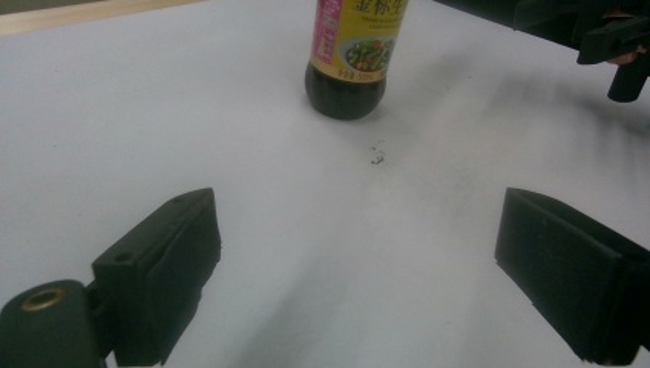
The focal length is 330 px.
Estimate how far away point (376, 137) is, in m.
0.261
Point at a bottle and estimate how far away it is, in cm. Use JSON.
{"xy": [357, 23], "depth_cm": 21.1}
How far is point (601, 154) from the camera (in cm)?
29.8
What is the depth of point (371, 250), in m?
0.186
